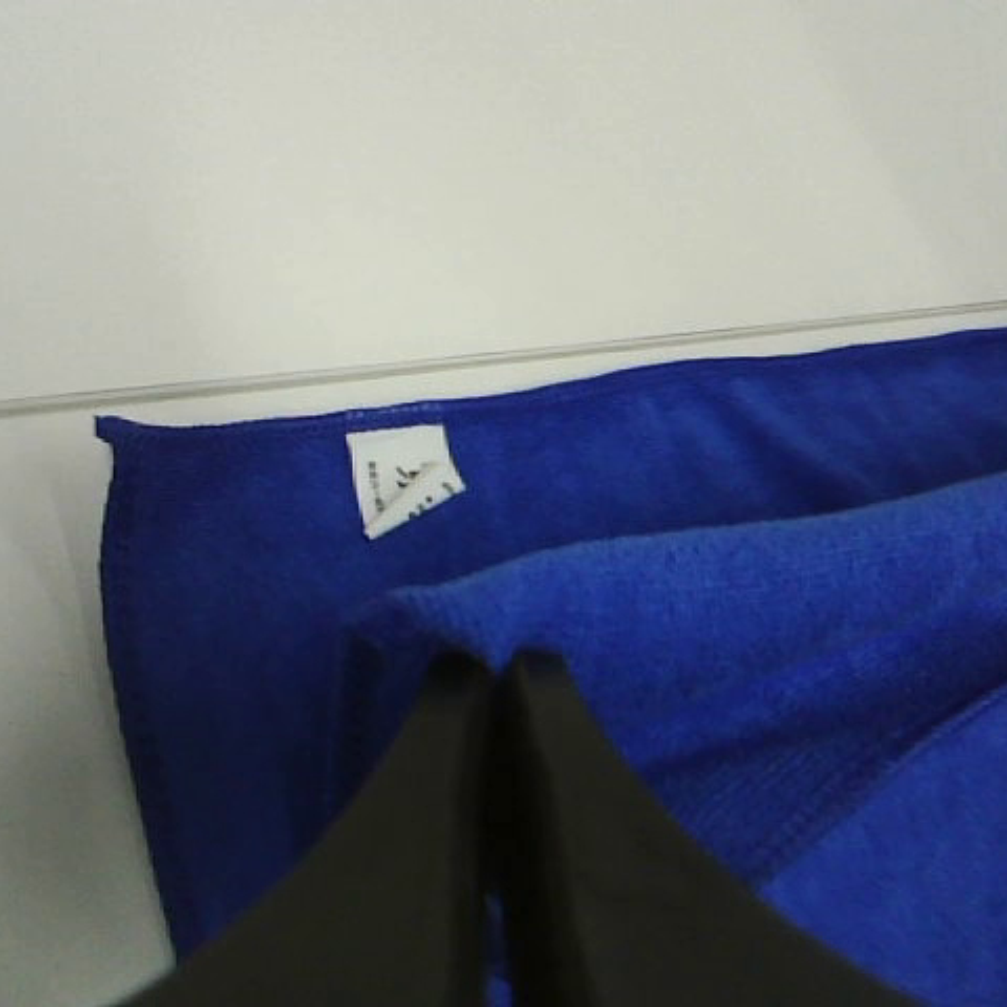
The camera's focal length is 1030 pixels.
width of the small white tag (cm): 2.4
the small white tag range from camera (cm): 24.3
